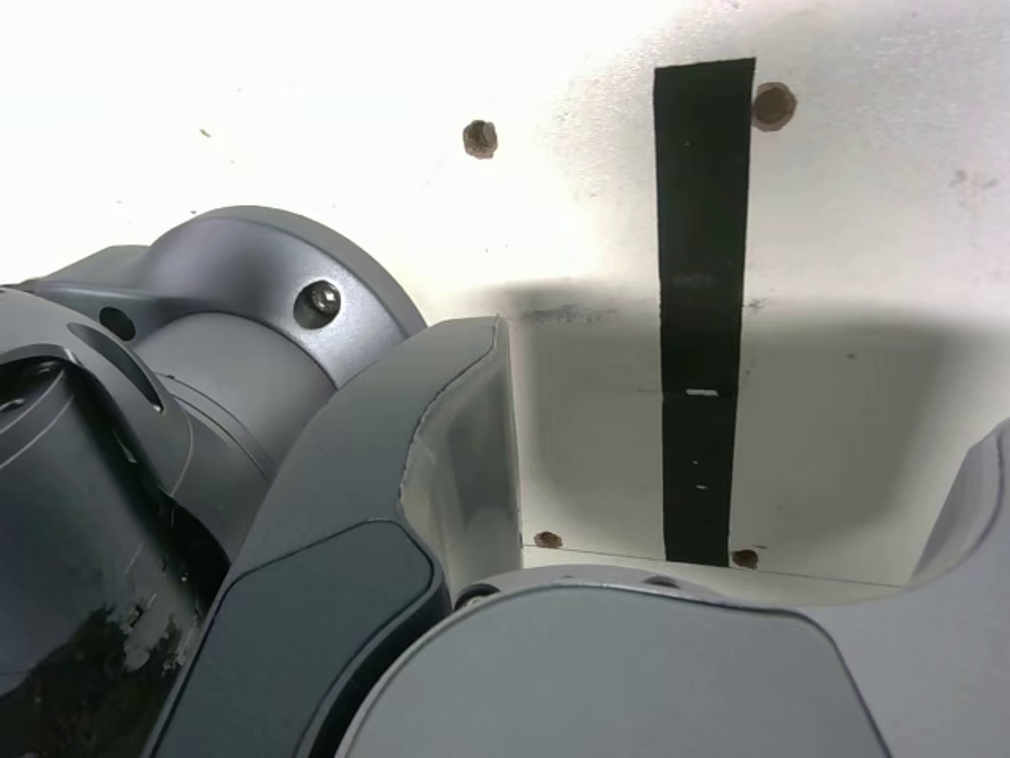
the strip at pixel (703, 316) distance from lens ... 15.5 cm
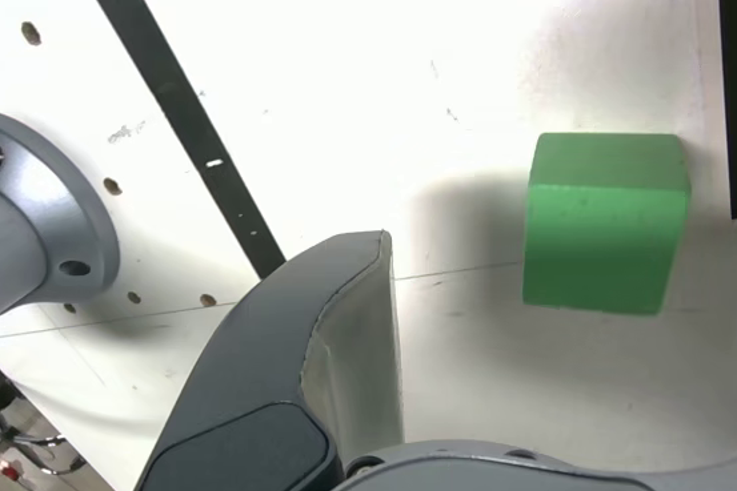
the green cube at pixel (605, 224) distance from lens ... 13.6 cm
